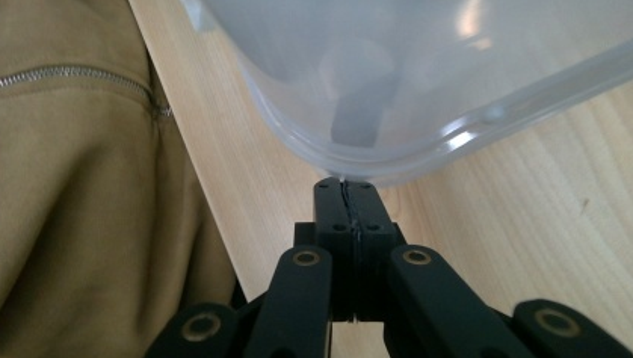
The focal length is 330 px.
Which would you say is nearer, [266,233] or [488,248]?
[488,248]

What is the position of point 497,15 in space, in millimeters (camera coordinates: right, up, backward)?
(115, 104, -207)

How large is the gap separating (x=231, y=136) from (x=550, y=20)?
8.59 inches

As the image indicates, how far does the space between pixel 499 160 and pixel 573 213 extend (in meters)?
0.051

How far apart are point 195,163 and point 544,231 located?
234mm

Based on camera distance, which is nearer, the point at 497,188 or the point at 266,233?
the point at 497,188

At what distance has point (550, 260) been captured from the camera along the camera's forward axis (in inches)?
7.60

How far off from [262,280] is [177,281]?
7.5 centimetres

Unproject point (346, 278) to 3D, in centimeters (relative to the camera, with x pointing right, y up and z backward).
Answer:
(0.7, -2.5, -8.1)

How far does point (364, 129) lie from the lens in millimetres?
211

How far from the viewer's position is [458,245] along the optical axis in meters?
0.203

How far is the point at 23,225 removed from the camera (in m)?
0.177

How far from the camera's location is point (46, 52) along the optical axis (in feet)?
0.682

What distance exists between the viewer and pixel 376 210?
3.59 inches

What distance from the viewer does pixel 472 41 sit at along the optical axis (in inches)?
8.27

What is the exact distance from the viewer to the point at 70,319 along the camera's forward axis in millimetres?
208

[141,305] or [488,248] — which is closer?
[488,248]

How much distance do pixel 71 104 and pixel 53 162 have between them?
0.039 m

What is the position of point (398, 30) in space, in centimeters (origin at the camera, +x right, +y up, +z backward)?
(5.5, 9.9, -22.0)

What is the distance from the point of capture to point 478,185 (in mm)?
203
